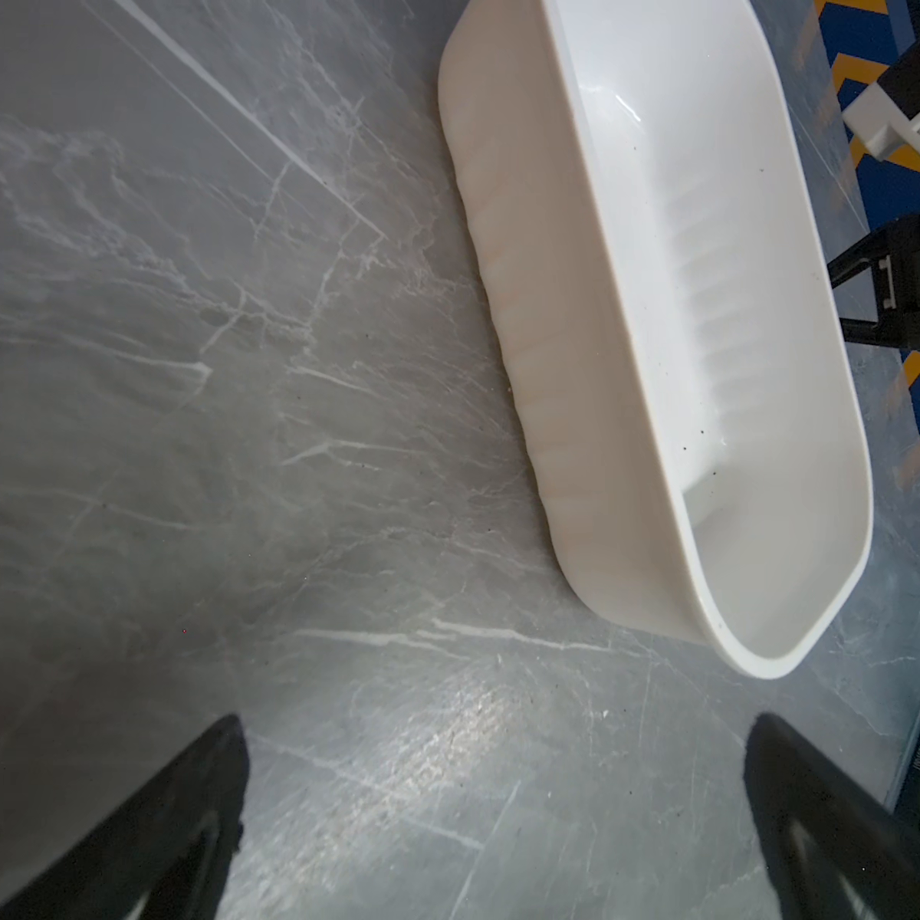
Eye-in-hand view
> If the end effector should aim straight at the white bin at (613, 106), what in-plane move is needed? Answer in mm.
Right 50 millimeters; up 116 millimeters.
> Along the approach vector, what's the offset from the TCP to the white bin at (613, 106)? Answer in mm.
232 millimeters.
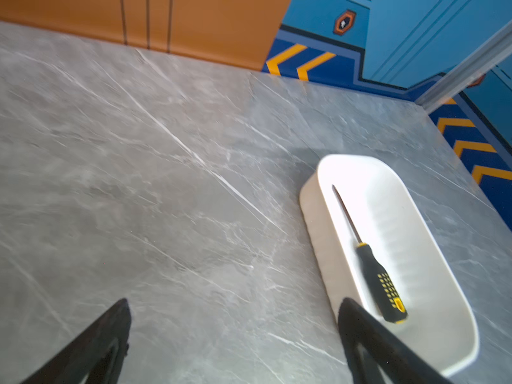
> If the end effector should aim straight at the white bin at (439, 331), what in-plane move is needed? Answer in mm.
Right 258 millimeters; down 191 millimeters.
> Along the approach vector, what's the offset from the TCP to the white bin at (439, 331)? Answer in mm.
107 millimeters.
